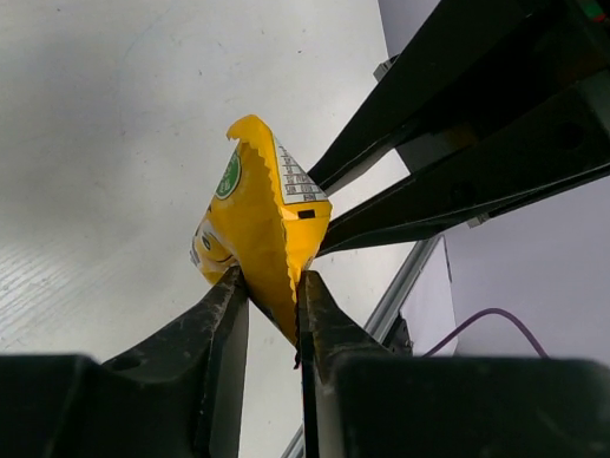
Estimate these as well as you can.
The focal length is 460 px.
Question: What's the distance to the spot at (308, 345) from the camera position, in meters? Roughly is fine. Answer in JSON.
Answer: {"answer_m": 0.09}

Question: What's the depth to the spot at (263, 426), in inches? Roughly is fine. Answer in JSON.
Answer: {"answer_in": 15}

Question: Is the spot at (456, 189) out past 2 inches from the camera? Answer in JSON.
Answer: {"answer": true}

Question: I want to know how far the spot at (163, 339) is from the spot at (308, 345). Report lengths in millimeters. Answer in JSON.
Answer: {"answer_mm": 28}

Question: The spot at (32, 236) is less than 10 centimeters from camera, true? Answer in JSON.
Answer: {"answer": false}

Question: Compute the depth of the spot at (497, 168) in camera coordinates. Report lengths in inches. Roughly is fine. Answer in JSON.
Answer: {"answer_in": 5}

